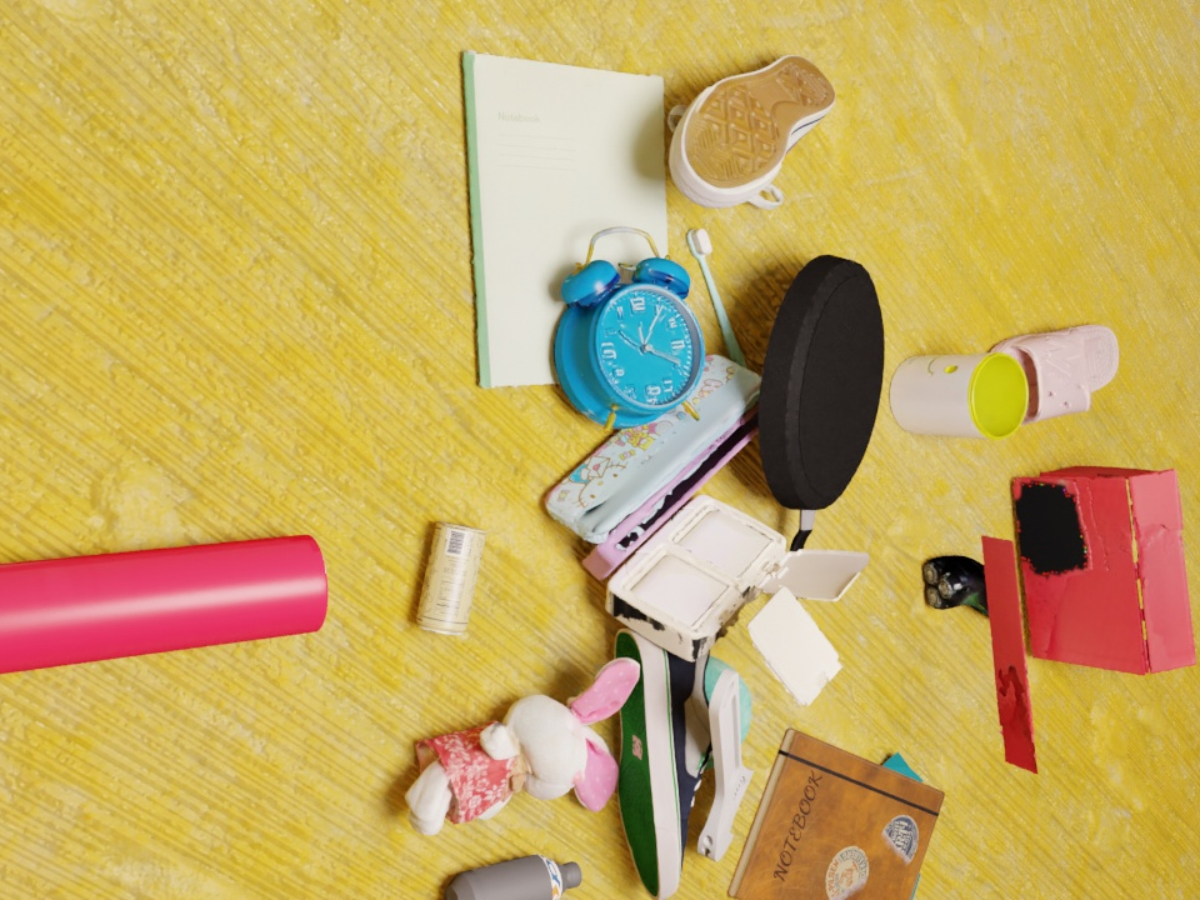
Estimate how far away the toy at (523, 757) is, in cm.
87.9
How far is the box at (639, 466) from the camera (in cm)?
94.7
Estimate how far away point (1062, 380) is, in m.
1.211
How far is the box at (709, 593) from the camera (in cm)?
91.0
